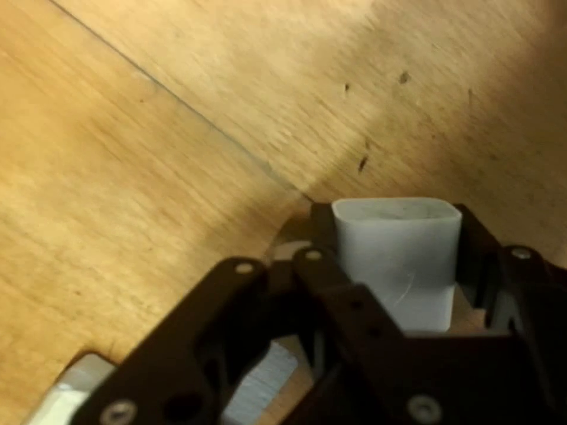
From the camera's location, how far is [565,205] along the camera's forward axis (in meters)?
0.177

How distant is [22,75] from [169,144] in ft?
0.205

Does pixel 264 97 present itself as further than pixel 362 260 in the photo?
Yes

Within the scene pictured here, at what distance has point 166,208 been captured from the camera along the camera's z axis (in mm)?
188

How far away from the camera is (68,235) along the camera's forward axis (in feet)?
0.631

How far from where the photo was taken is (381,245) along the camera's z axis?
14.3 centimetres

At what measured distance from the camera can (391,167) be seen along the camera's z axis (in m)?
0.179

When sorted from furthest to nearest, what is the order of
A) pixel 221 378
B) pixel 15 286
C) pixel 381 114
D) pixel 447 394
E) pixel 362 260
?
1. pixel 15 286
2. pixel 381 114
3. pixel 362 260
4. pixel 221 378
5. pixel 447 394

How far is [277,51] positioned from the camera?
17.4 centimetres

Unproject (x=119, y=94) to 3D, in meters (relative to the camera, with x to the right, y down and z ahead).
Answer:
(-0.066, -0.047, 0.181)

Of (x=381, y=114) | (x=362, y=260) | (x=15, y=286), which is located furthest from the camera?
(x=15, y=286)

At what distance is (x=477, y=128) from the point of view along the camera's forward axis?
0.174 m

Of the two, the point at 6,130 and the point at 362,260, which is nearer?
the point at 362,260

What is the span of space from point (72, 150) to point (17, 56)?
4.1cm

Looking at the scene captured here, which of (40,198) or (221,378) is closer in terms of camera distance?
(221,378)

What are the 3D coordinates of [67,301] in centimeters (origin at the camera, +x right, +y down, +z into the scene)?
(-9.4, 3.9, 19.8)

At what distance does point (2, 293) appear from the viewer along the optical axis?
199 mm

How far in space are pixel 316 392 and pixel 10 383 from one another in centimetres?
18.5

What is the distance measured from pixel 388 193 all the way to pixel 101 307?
5.30 inches

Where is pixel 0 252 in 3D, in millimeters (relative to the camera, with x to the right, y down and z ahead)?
(-120, 17, 196)

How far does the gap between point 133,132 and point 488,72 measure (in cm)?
14.6

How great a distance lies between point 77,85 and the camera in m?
0.181

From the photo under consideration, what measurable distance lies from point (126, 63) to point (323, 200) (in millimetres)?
96
